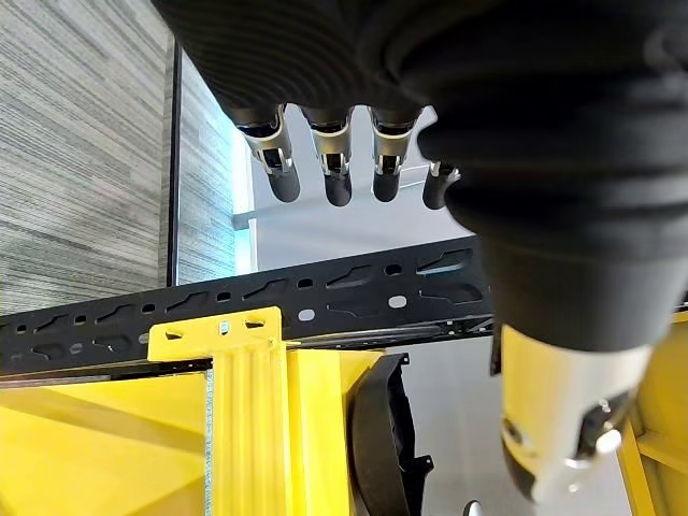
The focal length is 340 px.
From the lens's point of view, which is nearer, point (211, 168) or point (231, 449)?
point (231, 449)

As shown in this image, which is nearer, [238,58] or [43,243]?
[238,58]

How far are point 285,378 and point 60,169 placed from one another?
0.732 metres

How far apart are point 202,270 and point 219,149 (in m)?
0.399

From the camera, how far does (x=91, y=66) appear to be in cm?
73.5

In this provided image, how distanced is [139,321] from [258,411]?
11.5 centimetres

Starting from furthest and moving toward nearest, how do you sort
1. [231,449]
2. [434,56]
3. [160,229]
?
1. [160,229]
2. [231,449]
3. [434,56]

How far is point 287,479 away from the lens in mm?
183

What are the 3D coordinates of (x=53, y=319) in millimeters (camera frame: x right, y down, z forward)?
(-229, 32, 262)

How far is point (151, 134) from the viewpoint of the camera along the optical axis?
33.23 inches

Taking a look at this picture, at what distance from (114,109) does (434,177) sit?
0.903 meters

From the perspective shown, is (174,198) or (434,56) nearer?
(434,56)

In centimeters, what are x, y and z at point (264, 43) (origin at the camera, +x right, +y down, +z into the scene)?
(-1.6, -4.3, 6.3)

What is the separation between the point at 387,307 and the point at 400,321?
1.1 cm

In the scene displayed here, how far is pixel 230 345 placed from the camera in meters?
0.208

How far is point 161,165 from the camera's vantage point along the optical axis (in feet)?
2.816

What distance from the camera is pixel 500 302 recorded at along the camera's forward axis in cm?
6.1

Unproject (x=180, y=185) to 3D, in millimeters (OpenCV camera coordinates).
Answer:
(-453, -246, 902)

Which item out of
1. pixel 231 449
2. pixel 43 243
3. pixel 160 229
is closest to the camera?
pixel 231 449

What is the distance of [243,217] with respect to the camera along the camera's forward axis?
3.687 feet

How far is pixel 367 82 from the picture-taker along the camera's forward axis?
0.225ft

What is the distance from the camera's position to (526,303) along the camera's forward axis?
0.184ft

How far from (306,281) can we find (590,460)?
17.6 cm
